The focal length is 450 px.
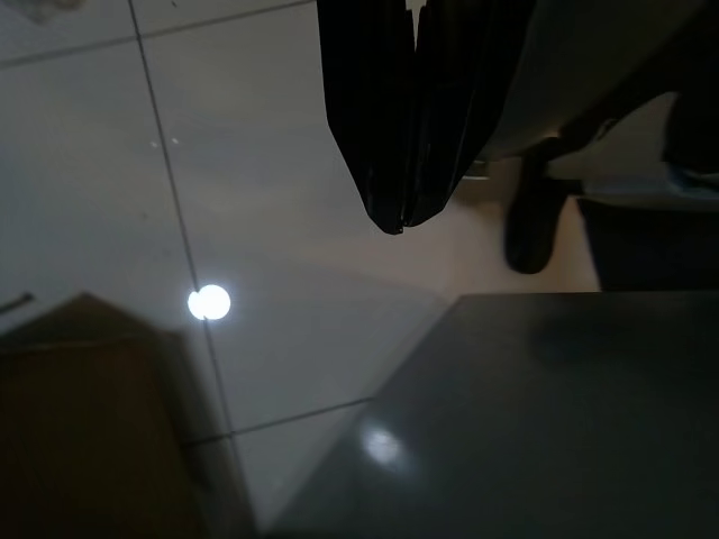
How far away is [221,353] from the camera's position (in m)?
0.615

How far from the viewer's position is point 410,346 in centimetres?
64.0

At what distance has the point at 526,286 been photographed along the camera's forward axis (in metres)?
0.656

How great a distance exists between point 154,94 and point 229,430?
18.62 inches

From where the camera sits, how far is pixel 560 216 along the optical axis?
0.658 meters

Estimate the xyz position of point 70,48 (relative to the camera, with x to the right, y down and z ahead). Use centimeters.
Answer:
(-38.9, -30.7, 59.2)

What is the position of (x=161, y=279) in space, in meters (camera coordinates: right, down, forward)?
(-0.271, 0.002, 0.605)

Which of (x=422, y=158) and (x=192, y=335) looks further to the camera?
(x=192, y=335)

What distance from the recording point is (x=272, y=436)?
2.041 feet

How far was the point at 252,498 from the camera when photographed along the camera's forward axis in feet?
2.017

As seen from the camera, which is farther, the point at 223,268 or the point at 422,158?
the point at 223,268

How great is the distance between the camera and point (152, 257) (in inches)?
23.77

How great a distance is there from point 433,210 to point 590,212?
66.3cm

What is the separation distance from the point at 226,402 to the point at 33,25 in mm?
565

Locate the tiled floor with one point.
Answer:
(258, 168)

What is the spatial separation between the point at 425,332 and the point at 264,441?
272 mm

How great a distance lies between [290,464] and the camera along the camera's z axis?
62.3cm

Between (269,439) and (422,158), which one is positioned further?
(269,439)
